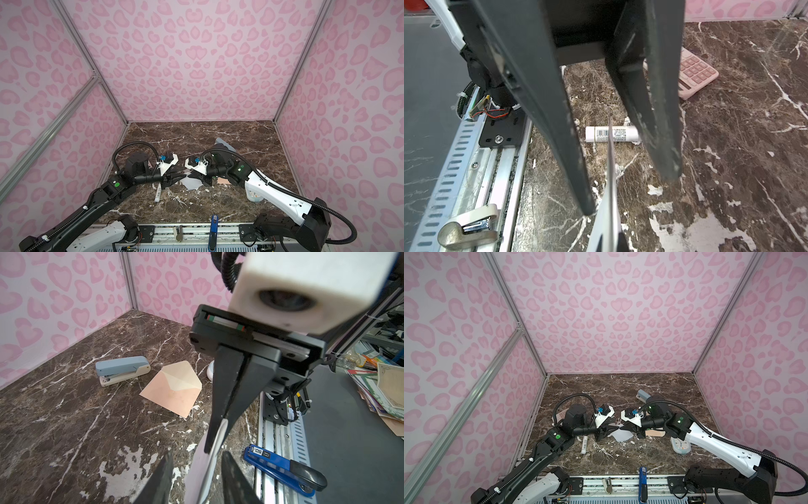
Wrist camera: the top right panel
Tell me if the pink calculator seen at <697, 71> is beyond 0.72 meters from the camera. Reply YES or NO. NO
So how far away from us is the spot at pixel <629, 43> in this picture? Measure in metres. ~0.106 meters
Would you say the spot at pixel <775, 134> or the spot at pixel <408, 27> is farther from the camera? the spot at pixel <408, 27>
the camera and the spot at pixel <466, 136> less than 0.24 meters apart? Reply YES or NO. NO
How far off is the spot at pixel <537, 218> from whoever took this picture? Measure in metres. ~0.342 meters
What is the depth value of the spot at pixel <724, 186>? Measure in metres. ~0.360 meters
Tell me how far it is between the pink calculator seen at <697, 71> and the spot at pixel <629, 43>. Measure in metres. ~0.406 meters
